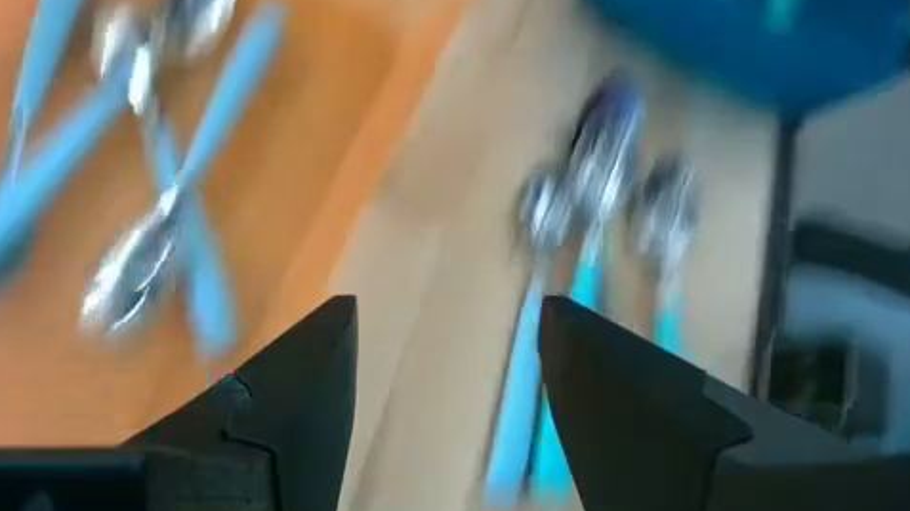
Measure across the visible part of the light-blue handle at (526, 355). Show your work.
Physical size ~ 10.8 cm
Endpoints: (500, 506), (542, 268)
Apparent size = sqrt((542 - 500)**2 + (506 - 268)**2) = 242 px
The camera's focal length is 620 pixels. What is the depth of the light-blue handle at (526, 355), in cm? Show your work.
Depth = focal length * physical size / apparent size = 620 * 10.8 / 242 = 27.7 cm
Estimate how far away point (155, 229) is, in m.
0.239
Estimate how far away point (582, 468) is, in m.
0.087
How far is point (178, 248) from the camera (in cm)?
23.9
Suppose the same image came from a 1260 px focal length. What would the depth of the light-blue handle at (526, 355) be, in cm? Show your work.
Depth = focal length * physical size / apparent size = 1260 * 10.8 / 242 = 56.2 cm
